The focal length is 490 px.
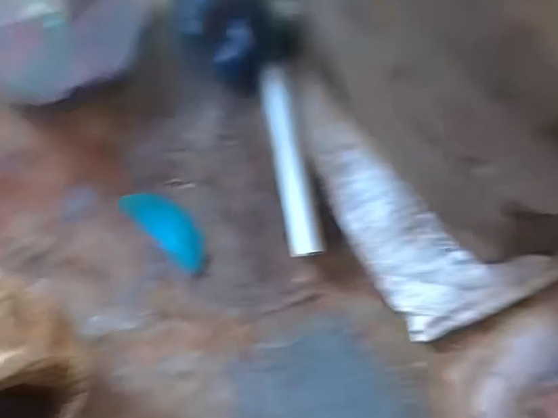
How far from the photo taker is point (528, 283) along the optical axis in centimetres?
50.9

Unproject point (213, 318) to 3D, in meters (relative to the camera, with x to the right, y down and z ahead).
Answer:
(-0.069, 0.116, 0.516)

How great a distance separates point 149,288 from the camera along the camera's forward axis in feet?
1.710

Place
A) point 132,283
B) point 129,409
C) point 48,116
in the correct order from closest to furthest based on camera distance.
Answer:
point 129,409 → point 132,283 → point 48,116

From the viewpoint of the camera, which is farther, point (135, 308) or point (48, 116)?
point (48, 116)

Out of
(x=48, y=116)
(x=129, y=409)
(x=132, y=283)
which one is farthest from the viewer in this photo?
(x=48, y=116)

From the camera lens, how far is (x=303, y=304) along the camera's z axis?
520 mm

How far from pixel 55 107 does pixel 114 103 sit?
2.75 inches

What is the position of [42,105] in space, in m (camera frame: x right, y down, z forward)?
(-0.273, -0.120, 0.563)

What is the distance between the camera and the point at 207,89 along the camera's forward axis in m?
0.588

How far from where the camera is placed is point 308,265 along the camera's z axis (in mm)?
531

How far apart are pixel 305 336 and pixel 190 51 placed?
36.0 cm

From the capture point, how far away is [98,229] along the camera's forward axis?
54.8 cm

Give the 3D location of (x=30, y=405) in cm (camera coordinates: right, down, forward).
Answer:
(-23.7, 18.8, 46.6)

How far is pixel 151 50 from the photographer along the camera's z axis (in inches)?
23.34

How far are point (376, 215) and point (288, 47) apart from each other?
0.228 metres

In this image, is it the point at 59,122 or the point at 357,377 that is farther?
the point at 59,122

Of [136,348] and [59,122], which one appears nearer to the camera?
[136,348]

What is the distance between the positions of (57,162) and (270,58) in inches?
10.97

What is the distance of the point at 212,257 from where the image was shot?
0.540 m

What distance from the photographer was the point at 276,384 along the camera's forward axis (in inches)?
19.43

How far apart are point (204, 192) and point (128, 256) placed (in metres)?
0.112

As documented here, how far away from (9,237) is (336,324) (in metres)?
0.364
